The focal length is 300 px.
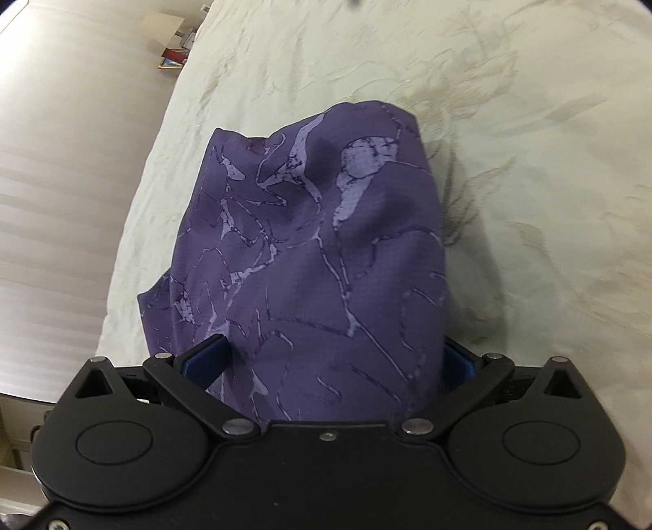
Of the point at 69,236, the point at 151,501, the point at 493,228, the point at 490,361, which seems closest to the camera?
the point at 151,501

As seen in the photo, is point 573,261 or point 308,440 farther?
point 573,261

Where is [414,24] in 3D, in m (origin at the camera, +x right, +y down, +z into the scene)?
(0.062, -0.183, 0.160)

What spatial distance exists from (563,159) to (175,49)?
1.933 meters

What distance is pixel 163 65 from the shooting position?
1248 millimetres

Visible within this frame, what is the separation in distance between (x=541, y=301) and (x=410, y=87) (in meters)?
0.146

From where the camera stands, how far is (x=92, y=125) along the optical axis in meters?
1.094

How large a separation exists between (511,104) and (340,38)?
0.188m

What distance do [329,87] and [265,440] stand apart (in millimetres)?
248

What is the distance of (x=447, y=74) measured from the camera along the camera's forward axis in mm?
142

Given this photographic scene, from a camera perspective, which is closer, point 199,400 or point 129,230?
point 199,400

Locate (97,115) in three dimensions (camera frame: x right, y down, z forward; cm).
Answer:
(-124.4, -84.7, 109.8)

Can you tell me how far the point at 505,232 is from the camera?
4.57 inches

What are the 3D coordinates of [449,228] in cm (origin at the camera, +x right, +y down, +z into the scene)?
(5.8, -2.2, 13.8)

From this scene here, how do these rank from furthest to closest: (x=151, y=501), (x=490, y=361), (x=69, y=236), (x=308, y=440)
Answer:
(x=69, y=236), (x=490, y=361), (x=308, y=440), (x=151, y=501)

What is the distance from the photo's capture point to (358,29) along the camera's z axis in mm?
203

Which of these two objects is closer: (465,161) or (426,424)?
(426,424)

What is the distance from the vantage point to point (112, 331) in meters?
0.528

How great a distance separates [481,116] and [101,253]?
5.603ft

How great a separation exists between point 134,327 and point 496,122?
576mm

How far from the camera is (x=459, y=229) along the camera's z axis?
0.438 feet

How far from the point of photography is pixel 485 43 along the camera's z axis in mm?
123

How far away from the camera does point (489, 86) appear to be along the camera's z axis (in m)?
0.123
